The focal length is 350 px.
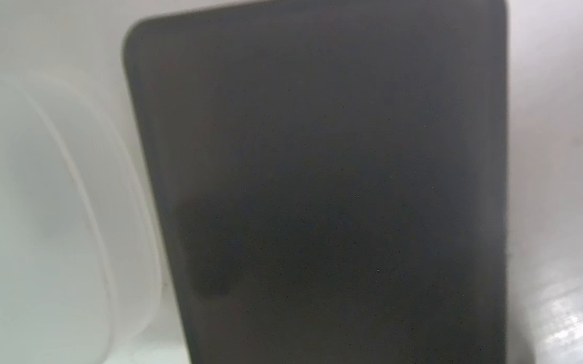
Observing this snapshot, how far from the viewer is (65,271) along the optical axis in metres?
0.12

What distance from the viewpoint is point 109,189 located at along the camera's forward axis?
0.357 feet

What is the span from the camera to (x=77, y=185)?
11.2cm

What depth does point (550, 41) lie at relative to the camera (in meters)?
0.07

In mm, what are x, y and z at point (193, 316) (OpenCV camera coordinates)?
(-21, 29, 85)

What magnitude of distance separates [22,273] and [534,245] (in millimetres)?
149

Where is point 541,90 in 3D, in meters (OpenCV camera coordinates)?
(0.054, -0.019, 0.067)

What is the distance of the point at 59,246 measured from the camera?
119mm

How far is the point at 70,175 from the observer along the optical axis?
112mm

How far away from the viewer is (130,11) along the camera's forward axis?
9.6cm

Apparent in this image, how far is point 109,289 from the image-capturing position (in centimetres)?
11.7

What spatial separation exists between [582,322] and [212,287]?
0.09 metres

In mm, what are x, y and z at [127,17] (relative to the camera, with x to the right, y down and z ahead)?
(-39, -38, 96)

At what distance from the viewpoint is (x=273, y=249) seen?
0.249ft

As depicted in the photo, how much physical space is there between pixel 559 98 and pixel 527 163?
0.57 inches

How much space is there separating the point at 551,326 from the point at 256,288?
0.238 feet
